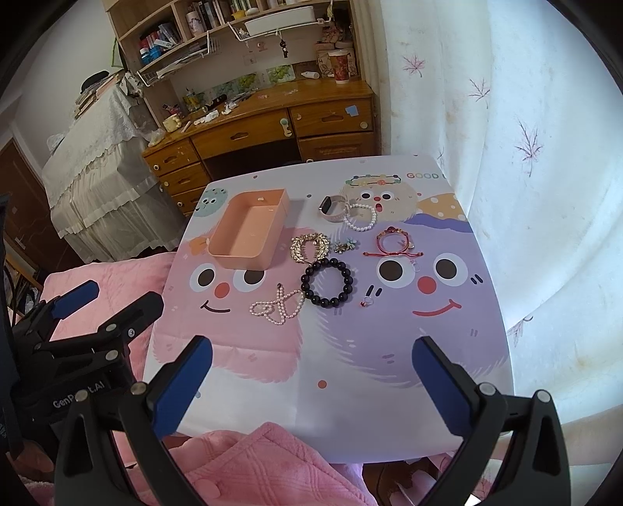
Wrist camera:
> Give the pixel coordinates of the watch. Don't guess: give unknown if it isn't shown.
(333, 208)
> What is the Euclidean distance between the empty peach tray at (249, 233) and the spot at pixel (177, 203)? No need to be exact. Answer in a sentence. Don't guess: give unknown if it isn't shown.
A string stretched from the empty peach tray at (249, 233) to the spot at pixel (177, 203) would measure 1.07 m.
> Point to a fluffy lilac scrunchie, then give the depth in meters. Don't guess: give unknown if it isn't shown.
unknown
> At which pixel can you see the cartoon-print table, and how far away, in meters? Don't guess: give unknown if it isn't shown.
(350, 369), 0.31 m
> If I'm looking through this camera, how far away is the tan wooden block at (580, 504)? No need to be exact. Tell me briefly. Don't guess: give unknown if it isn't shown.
unknown
